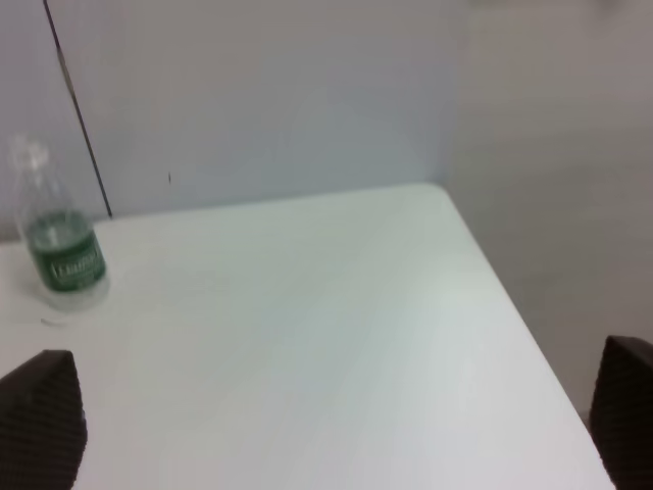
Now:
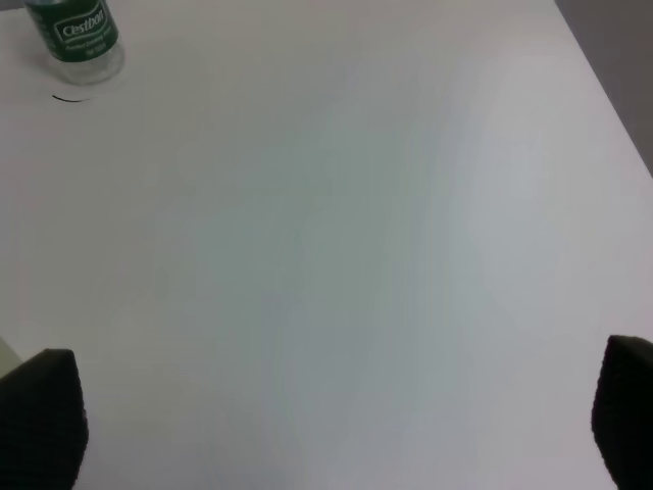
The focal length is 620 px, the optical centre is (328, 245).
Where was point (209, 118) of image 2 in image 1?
[180, 339]
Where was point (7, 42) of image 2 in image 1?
[4, 272]
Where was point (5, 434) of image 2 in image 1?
on the gripper
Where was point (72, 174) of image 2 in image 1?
hidden
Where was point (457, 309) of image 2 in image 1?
out of view
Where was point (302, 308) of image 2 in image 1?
out of view
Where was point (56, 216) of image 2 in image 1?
hidden
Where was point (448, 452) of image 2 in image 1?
out of view
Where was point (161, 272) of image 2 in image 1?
out of view
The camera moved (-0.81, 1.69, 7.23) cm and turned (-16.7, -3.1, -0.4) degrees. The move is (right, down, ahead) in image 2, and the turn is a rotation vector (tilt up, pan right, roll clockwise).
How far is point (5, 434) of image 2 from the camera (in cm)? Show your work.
In image 1: it moves with the camera, so can't triangulate
Depth ≈ 9.3 cm
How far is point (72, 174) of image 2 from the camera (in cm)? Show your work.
In image 1: hidden, so can't triangulate
Depth ≈ 42.9 cm
